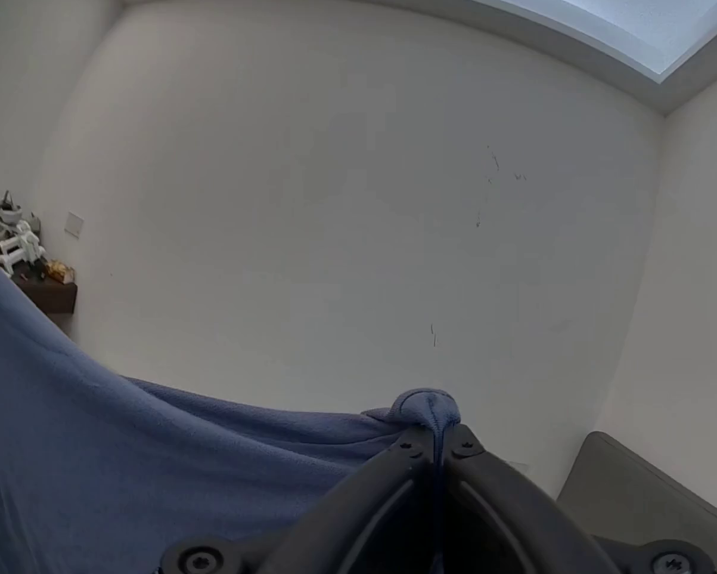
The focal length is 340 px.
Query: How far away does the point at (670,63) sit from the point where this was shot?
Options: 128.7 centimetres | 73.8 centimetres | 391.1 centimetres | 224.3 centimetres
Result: 73.8 centimetres
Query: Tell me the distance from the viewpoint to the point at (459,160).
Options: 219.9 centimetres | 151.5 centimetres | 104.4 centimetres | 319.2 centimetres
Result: 104.4 centimetres
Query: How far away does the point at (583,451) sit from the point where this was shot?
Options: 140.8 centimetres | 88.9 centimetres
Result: 88.9 centimetres
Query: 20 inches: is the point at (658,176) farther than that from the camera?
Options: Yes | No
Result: Yes
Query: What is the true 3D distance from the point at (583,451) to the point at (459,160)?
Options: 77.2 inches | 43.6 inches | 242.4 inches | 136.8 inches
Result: 43.6 inches
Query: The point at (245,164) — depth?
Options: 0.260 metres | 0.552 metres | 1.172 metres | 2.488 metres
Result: 1.172 metres
